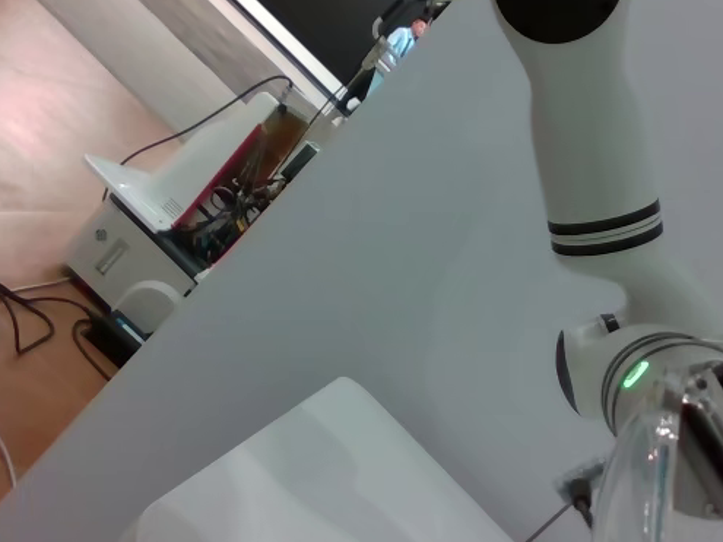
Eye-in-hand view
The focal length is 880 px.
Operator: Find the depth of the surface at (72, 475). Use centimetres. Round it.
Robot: Around 94cm.
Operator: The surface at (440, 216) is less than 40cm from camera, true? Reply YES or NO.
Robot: NO.
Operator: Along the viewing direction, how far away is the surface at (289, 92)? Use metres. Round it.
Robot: Around 2.16m.
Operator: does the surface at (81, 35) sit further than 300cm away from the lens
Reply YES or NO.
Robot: YES.
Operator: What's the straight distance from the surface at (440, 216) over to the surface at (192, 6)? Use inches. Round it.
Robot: Around 178in.
